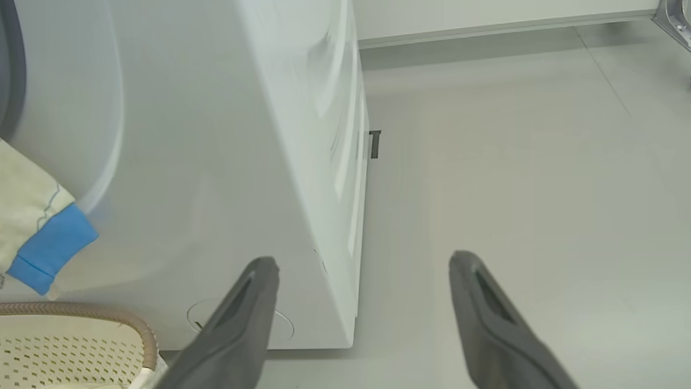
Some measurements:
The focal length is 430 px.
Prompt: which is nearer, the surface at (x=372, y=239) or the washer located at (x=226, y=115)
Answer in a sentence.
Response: Between the washer located at (x=226, y=115) and the surface at (x=372, y=239), the nearer to the camera turns out to be the washer located at (x=226, y=115).

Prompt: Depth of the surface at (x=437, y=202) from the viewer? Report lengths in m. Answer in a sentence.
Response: Relative to the camera, the surface at (x=437, y=202) sits at a depth of 0.638 metres.

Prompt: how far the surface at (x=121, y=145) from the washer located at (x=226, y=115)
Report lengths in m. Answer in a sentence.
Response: The real-world distance between the surface at (x=121, y=145) and the washer located at (x=226, y=115) is approximately 0.078 metres.

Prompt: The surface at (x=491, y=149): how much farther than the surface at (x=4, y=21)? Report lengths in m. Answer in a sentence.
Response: The extra depth of the surface at (x=491, y=149) over the surface at (x=4, y=21) is 0.446 metres.

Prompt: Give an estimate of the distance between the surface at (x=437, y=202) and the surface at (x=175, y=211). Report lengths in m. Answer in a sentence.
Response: A string stretched from the surface at (x=437, y=202) to the surface at (x=175, y=211) would measure 0.408 metres.

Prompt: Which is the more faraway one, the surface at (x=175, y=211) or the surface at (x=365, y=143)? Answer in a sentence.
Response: Comparing the surface at (x=365, y=143) and the surface at (x=175, y=211), the more distant object is the surface at (x=365, y=143).

